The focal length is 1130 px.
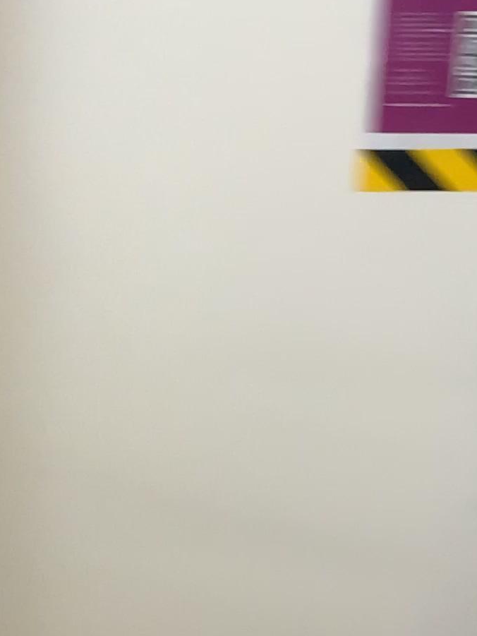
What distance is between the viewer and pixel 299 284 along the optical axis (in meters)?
1.44

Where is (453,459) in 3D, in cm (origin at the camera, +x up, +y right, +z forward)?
(-19, 28, 151)

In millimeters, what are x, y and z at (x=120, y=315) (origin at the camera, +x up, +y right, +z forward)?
(3, -152, 1442)

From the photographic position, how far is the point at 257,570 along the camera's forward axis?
154 cm

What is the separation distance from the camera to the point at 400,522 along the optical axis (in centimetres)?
153

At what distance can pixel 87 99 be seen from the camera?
137cm

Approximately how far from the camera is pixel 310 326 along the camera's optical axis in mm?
1452

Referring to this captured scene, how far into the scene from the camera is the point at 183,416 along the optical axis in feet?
4.86

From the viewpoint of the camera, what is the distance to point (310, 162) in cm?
140

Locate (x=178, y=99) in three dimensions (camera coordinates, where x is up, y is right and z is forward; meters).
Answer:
(0.26, -0.07, 1.37)

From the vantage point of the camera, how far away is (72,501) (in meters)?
1.51

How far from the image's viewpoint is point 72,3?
1337 millimetres
